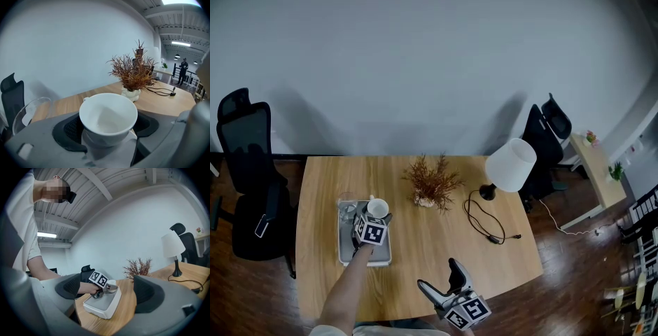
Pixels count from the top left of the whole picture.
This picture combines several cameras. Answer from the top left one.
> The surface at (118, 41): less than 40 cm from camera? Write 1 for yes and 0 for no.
0
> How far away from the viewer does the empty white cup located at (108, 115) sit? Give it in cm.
I'd say 10.7 cm.
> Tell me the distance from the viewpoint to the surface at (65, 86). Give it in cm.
Its depth is about 68.7 cm.
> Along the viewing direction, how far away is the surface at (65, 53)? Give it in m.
I'd say 0.574 m.
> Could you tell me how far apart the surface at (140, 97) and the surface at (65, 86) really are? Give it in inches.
My estimate is 35.3 in.
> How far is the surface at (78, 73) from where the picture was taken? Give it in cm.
I'd say 70.9 cm.
